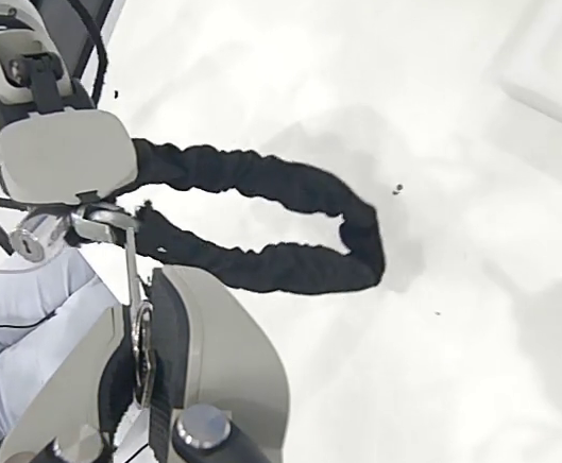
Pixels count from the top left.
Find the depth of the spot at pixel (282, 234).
About 0.512 m

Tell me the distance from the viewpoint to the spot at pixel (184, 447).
About 0.080 m

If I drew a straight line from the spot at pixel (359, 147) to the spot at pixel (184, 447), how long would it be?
About 0.420 m

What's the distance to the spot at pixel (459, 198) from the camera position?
About 0.428 m

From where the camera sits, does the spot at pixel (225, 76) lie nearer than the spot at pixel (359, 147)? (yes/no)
No

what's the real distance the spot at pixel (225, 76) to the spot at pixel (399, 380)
About 0.358 m

